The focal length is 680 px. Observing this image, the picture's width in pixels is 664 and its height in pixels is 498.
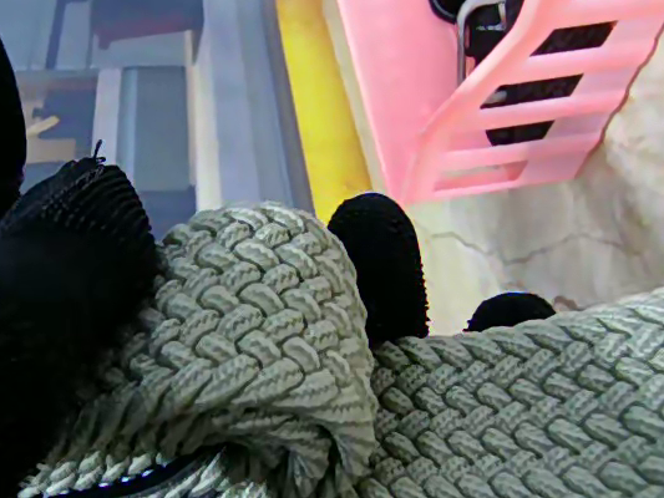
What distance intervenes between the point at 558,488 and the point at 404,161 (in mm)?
230

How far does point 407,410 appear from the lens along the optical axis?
10.5cm

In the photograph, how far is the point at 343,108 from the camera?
2.459 feet

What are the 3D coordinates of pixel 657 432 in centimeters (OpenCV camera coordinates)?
(4.4, 2.6, 10.4)

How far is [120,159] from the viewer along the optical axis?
0.662 m

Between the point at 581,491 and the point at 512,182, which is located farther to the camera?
the point at 512,182

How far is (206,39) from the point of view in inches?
31.46

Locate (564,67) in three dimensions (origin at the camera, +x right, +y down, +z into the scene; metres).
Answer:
(0.077, -0.061, 0.256)

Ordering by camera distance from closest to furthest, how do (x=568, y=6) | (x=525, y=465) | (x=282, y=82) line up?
(x=525, y=465) < (x=568, y=6) < (x=282, y=82)

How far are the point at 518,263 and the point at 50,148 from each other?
0.482 metres

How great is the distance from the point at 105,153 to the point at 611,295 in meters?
0.510

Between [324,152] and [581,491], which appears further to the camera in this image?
[324,152]

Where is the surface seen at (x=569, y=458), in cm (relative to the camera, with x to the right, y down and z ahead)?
(3.3, 3.0, 10.3)

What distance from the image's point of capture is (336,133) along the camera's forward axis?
0.725m

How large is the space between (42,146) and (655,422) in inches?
26.11

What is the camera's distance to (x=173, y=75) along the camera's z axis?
2.477 ft

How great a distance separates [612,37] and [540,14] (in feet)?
0.114

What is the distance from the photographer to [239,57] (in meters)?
0.783

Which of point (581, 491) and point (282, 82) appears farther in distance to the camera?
point (282, 82)

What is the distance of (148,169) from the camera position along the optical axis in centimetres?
65.9

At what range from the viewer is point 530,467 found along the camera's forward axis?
0.337 feet

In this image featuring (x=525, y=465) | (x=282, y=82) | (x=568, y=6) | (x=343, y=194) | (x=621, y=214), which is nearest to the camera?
(x=525, y=465)

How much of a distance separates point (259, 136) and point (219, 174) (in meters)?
0.069
